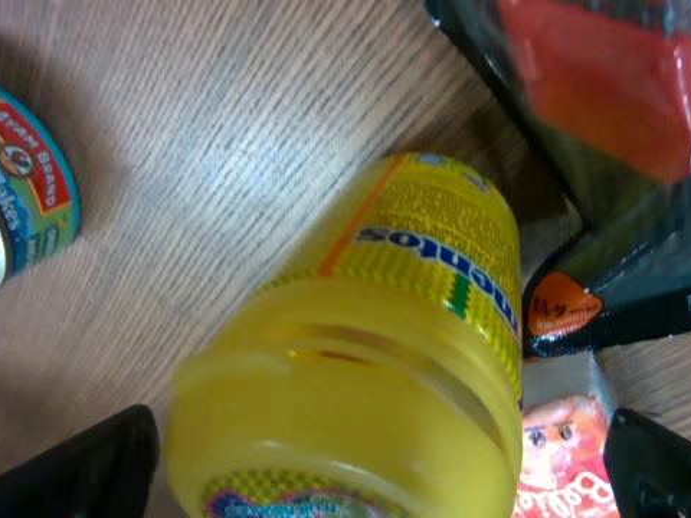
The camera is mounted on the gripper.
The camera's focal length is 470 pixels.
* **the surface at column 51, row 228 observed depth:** 175 millimetres
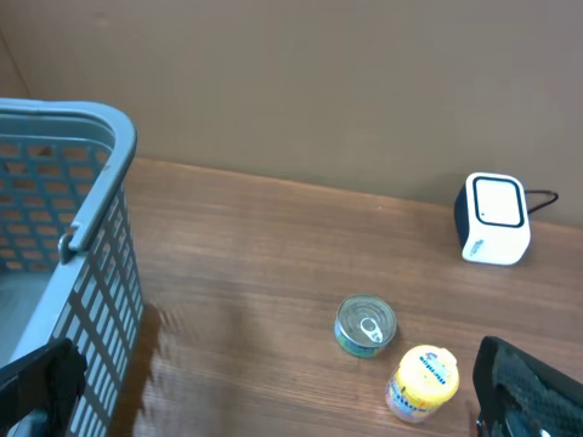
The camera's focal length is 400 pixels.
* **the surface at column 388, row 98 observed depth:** 596 millimetres
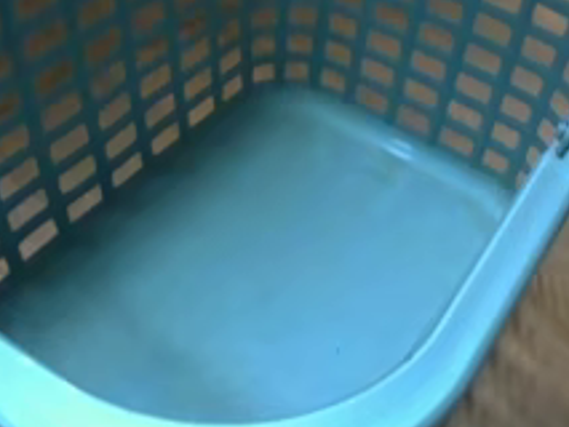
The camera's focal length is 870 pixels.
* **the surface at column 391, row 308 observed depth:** 536 millimetres
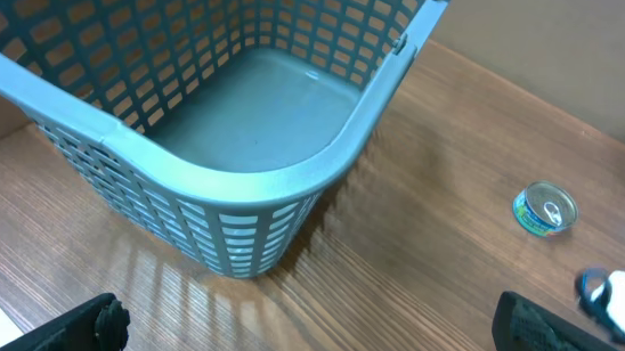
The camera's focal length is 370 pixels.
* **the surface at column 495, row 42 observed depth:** 704 millimetres
